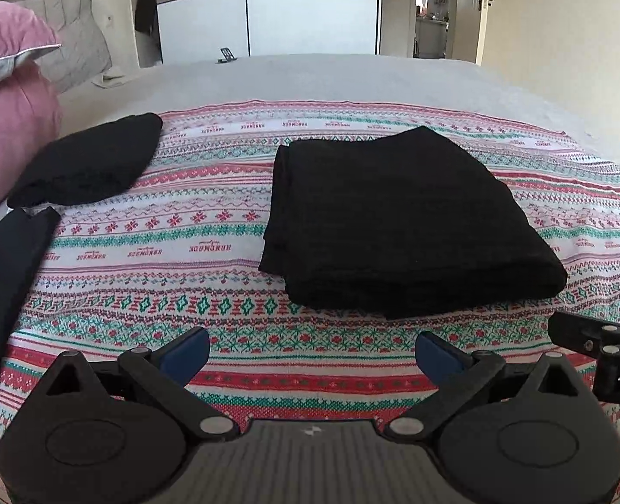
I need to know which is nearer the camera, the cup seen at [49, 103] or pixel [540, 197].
not visible

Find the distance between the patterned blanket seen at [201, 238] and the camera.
29.5 cm

